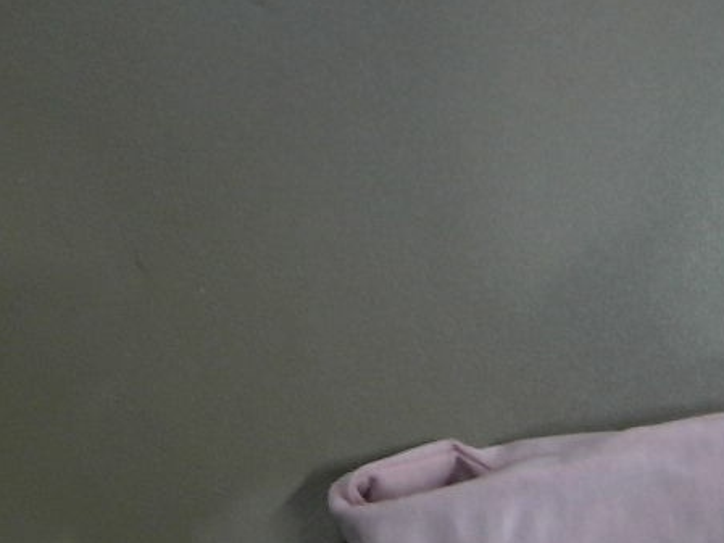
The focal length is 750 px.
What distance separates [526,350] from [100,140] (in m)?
0.108

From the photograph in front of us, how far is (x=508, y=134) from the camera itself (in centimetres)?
17.3

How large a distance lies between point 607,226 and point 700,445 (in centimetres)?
5.3

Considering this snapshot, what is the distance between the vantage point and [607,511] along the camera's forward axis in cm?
16.6

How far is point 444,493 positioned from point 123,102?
11.3 cm

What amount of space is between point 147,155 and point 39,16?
41 millimetres

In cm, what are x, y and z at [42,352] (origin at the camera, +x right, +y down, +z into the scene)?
(-7.1, 1.8, 16.7)

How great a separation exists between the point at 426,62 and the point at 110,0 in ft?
0.244

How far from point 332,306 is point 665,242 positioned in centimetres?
7.8

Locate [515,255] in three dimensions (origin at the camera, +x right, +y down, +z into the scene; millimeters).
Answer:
(35, -4, 172)

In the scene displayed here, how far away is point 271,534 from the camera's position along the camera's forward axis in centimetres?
16.7

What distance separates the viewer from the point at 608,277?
0.564ft

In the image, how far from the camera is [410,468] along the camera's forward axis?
16.5 cm

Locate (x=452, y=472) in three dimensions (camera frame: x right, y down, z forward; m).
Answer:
(0.020, 0.044, 0.166)

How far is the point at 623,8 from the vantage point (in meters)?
0.175

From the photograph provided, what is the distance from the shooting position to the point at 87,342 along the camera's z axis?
0.550ft

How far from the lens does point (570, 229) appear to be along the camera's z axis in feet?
0.566

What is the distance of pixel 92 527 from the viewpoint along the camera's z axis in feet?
0.543
